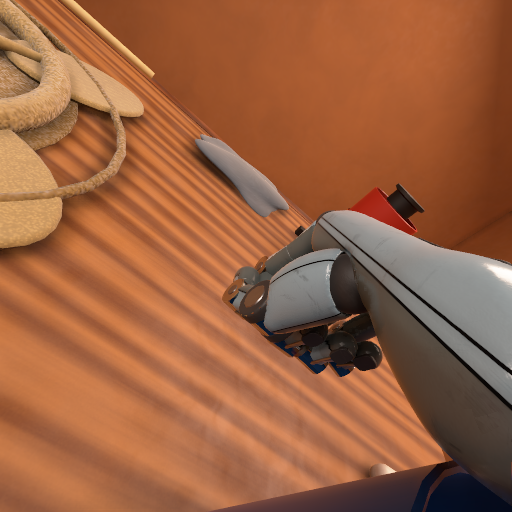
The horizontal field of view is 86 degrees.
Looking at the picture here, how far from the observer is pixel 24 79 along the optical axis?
40.2cm

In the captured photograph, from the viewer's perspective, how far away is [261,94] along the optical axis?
225.1cm

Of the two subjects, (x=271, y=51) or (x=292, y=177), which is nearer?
(x=271, y=51)

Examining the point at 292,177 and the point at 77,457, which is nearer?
the point at 77,457

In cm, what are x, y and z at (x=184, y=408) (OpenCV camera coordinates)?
(-7.1, 15.1, 27.1)

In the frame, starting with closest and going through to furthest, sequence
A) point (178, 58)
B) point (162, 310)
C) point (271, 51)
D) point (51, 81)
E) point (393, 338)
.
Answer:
point (393, 338)
point (162, 310)
point (51, 81)
point (271, 51)
point (178, 58)

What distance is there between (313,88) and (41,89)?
223.1 centimetres

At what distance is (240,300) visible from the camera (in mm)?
155

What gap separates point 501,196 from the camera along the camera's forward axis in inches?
91.27

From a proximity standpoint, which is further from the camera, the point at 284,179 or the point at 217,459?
the point at 284,179

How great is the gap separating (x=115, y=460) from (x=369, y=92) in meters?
2.565

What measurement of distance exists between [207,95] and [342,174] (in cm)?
135.7

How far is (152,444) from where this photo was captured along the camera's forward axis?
0.773 feet

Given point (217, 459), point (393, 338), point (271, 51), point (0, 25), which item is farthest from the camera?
point (271, 51)

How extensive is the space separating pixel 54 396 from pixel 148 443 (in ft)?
0.280

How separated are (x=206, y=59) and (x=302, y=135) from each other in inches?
38.41

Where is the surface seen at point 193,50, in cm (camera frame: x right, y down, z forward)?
(-49.8, -163.6, 217.8)

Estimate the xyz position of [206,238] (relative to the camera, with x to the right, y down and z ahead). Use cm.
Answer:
(-8.4, -3.0, 46.3)

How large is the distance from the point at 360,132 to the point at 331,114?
283 mm

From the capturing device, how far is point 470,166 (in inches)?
88.36

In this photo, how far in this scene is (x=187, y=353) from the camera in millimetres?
310

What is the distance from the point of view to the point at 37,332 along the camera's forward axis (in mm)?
232

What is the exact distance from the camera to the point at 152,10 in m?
2.091
